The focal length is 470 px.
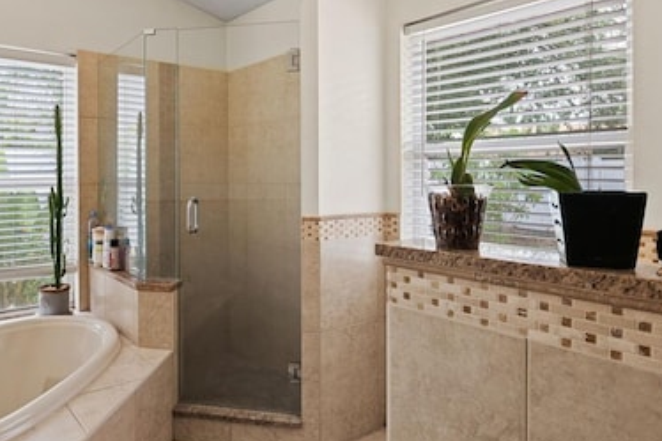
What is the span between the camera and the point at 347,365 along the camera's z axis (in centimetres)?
234

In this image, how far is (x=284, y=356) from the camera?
244 cm

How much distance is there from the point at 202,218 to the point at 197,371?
779mm

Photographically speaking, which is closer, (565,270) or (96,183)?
(565,270)

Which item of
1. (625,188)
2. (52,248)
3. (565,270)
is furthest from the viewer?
(52,248)

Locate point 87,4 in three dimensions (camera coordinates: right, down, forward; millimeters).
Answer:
(-1440, -1280, 2491)

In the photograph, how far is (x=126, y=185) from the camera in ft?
7.89

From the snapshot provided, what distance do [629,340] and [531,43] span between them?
1707mm

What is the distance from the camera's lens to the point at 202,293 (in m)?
2.49

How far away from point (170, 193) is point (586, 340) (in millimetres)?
2088

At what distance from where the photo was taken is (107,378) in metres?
1.81

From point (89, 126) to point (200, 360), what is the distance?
1.48 meters

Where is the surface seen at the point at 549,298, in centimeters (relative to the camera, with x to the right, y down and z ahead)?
(30, 10, 75)

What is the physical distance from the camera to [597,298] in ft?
2.31

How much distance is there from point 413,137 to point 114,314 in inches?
70.1

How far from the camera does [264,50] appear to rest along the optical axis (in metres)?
2.54

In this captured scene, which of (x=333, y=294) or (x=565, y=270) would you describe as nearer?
(x=565, y=270)

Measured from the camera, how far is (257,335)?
8.42ft

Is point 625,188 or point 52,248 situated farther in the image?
point 52,248

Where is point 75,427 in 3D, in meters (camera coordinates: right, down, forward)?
(-0.81, 0.65, 1.44)

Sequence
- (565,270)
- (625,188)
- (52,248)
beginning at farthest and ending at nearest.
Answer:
(52,248), (625,188), (565,270)

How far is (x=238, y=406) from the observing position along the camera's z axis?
2285mm

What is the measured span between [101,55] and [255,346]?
1900 millimetres
